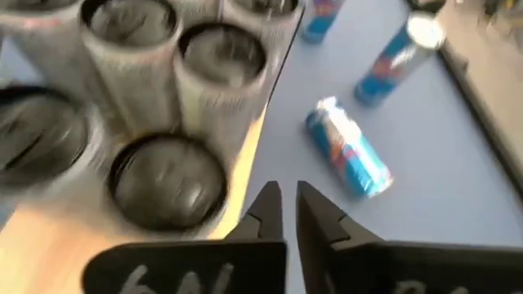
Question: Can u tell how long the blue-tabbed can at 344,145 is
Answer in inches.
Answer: Roughly 5.4 in at its longest.

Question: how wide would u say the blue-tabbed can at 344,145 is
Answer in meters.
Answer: About 0.054 m, judging by the image.

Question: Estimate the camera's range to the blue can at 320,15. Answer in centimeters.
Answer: I'd estimate 42.2 cm.

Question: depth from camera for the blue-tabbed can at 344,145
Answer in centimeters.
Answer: The camera is 34.0 cm from the blue-tabbed can at 344,145.

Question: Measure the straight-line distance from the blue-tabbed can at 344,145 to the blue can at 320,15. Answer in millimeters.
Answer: Best guess: 227 mm.

